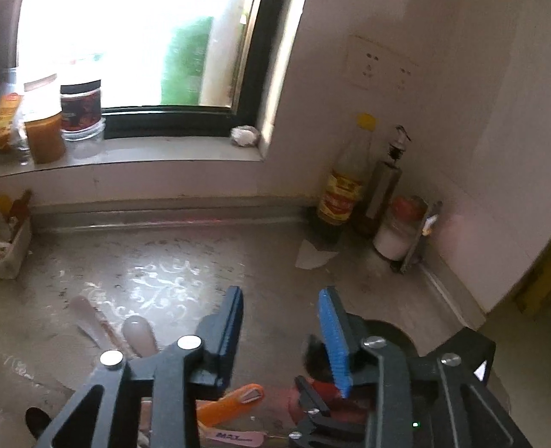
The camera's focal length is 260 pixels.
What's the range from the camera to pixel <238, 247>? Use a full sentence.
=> Pixel <238, 247> appears at a camera distance of 440mm.
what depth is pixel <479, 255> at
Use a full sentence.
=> The camera is separated from pixel <479, 255> by 376mm.
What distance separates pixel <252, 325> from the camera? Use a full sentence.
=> The distance from the camera to pixel <252, 325> is 331mm.
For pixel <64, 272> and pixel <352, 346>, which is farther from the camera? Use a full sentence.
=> Looking at pixel <64, 272> and pixel <352, 346>, the one further back is pixel <64, 272>.
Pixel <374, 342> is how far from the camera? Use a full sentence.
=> The z-distance from the camera to pixel <374, 342> is 77mm.
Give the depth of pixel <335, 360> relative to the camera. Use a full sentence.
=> The camera is separated from pixel <335, 360> by 80mm.
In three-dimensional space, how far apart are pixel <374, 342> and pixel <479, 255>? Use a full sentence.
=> From pixel <374, 342> to pixel <479, 255> it is 459mm.
